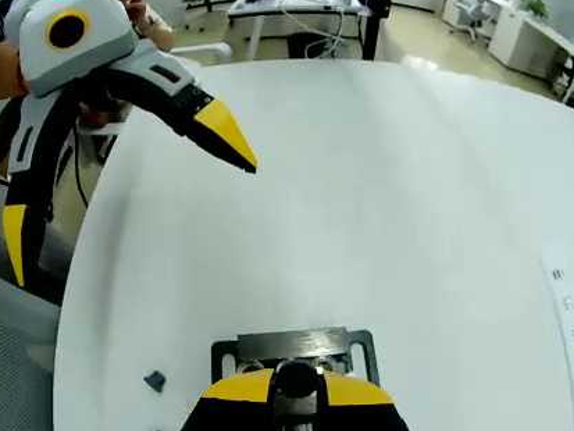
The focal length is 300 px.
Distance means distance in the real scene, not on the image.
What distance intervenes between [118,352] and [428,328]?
0.294m

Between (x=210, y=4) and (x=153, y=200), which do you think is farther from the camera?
(x=210, y=4)

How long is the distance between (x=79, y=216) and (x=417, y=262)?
1.467 metres

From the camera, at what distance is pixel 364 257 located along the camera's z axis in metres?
0.283

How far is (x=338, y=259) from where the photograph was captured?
0.282m

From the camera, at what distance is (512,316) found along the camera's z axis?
0.236m

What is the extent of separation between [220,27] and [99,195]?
3080 mm

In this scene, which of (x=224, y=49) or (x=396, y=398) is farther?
(x=224, y=49)

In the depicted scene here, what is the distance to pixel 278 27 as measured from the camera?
2371mm

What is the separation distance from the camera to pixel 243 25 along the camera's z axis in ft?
8.499

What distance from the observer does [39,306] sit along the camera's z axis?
228mm

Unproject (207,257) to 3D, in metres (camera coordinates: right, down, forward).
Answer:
(-0.079, 0.042, 0.284)

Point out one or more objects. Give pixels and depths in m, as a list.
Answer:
- small dark rubber stopper (296,383): 0.107 m

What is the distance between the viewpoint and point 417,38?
2.484m

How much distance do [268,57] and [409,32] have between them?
172.7 centimetres

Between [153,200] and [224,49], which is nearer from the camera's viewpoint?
[153,200]

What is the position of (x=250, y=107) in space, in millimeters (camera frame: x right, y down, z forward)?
(-55, -165, 429)

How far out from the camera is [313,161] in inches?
14.11
